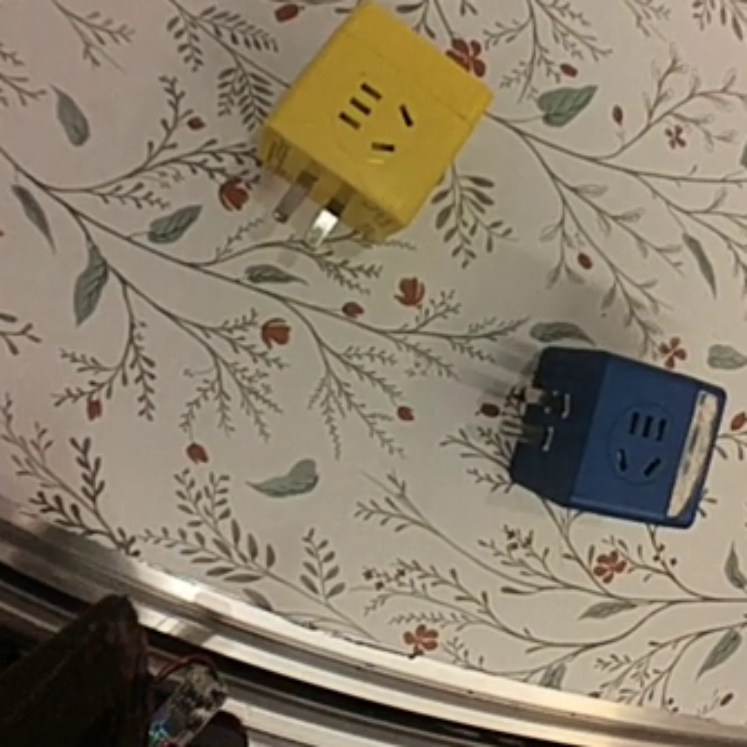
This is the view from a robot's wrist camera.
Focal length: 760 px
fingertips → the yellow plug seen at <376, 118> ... 187 millimeters.
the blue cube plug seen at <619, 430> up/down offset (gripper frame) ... 81 millimeters down.
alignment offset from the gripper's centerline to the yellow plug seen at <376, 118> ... 31 millimeters left / 26 millimeters up.
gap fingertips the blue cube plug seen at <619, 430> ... 184 millimeters.
